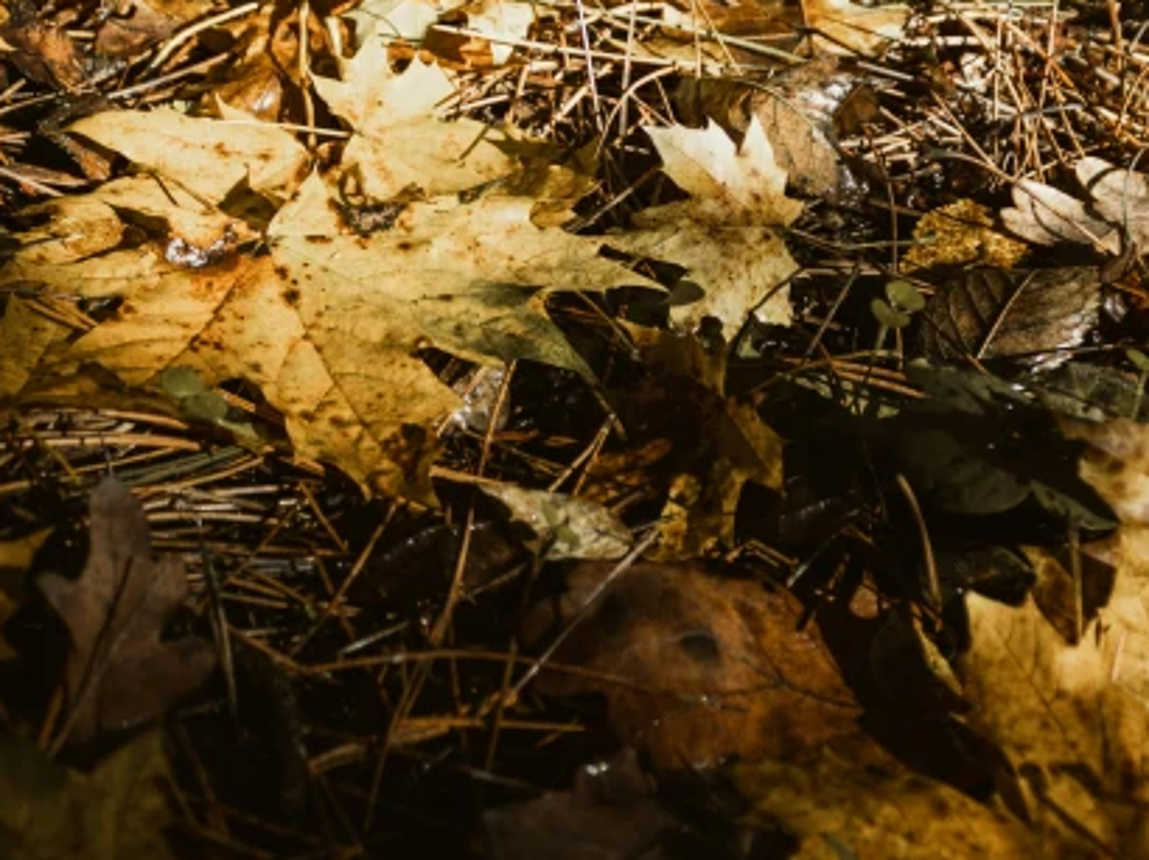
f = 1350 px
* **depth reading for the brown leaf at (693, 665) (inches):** 11
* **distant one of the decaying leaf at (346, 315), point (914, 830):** decaying leaf at (346, 315)
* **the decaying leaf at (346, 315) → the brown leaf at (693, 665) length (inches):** 4
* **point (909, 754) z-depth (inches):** 11
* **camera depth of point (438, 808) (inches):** 10
